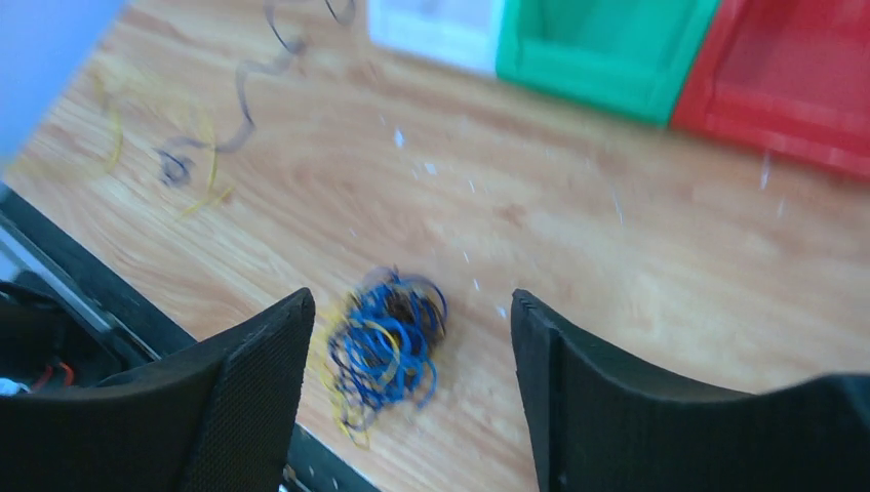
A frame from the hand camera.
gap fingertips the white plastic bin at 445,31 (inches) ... 9.9
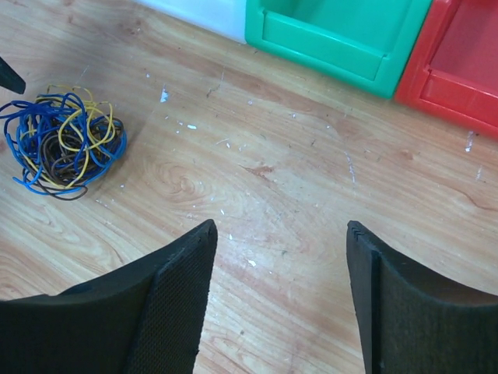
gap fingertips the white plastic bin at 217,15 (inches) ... 7.6
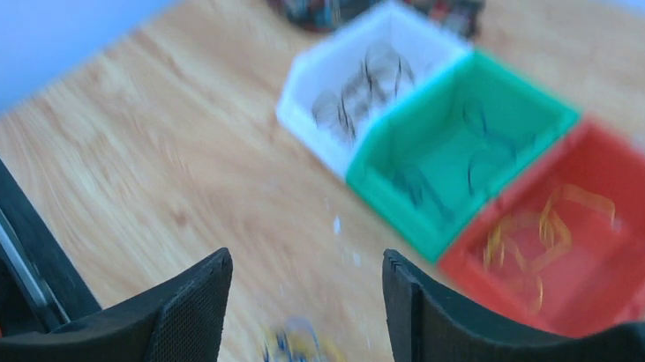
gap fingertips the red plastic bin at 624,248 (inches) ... 13.6
